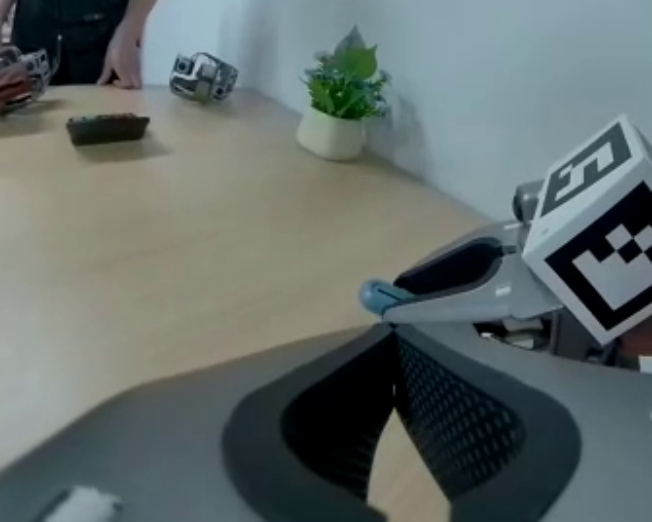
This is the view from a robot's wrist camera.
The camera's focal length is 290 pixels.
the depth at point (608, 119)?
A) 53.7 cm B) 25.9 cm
B
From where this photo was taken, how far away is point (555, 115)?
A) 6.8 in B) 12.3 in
B
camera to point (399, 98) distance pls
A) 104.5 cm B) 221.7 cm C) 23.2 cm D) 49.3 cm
D
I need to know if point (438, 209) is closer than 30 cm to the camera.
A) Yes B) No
B
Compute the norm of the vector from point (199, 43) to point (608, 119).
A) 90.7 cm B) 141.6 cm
B
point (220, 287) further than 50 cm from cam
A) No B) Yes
A
